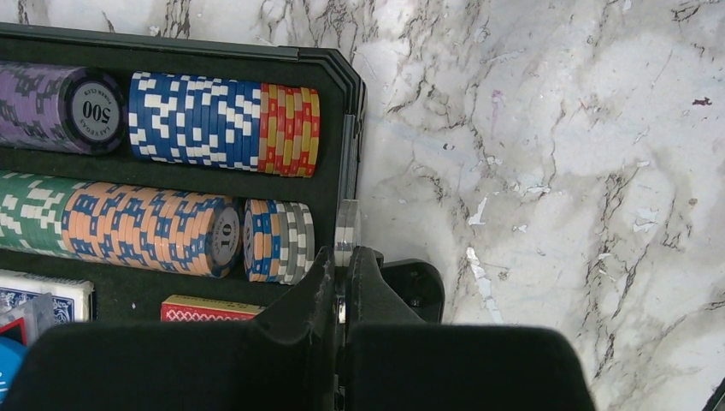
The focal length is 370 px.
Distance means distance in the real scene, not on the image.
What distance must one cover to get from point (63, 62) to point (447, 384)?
0.706ft

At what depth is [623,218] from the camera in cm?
20.8

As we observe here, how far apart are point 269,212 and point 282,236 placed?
0.51 inches

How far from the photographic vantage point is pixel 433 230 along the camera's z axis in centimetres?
21.9

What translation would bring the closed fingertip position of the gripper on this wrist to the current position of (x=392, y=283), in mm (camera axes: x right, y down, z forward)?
(21, 19, 42)

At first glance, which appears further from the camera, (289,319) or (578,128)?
(578,128)

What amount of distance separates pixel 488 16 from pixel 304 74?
0.354 ft

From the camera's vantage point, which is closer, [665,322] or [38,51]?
[38,51]

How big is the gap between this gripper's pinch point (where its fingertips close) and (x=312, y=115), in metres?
0.06

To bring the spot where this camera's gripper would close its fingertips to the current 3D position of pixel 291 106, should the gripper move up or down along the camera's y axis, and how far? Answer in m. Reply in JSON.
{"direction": "up", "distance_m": 0.061}

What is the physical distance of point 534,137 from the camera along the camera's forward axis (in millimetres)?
205

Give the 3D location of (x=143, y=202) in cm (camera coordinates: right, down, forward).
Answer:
(-9.9, -0.3, 16.4)

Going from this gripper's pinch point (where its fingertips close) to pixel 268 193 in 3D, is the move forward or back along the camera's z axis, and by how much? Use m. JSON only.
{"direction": "forward", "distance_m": 0.020}

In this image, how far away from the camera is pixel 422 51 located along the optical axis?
20.2 cm

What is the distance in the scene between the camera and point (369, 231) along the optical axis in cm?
22.3

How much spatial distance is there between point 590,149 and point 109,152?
25.2 centimetres

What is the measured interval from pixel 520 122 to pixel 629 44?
6.6cm

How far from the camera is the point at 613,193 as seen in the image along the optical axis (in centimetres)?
20.6

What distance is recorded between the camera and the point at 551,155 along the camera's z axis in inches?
8.09

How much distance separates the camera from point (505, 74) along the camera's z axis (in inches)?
7.88

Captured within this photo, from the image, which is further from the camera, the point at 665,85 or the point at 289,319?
the point at 665,85

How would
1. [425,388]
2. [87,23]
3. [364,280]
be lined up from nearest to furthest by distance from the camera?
[425,388] → [364,280] → [87,23]

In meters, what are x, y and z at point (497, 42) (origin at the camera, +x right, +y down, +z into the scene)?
(0.070, -0.090, 0.197)

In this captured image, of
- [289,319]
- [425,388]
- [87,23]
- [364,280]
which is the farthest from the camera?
[87,23]

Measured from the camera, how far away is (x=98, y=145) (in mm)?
175

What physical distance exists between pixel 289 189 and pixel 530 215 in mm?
138

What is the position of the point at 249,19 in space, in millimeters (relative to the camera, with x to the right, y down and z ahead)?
(-66, -107, 207)
